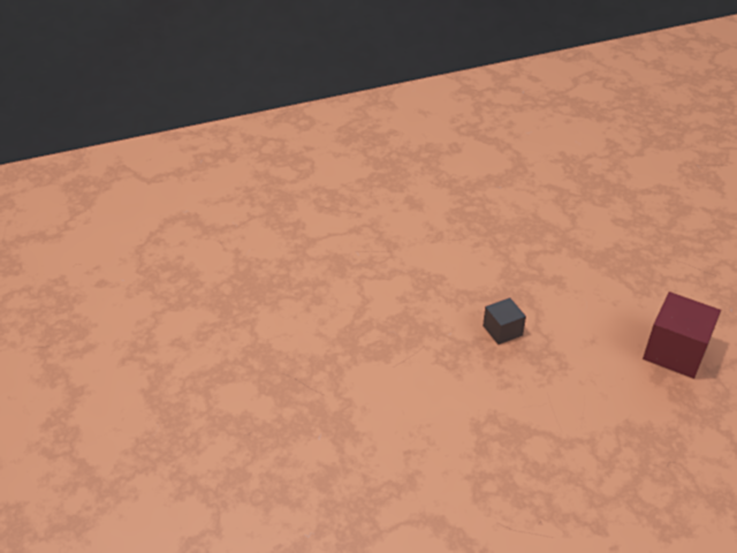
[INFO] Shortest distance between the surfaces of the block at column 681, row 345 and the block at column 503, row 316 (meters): 0.095
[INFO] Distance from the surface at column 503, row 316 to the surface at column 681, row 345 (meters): 0.136
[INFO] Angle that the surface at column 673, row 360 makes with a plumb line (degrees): 0
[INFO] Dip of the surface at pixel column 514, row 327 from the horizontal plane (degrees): 89
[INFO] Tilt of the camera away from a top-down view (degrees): 47
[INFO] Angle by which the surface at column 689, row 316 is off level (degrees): 0
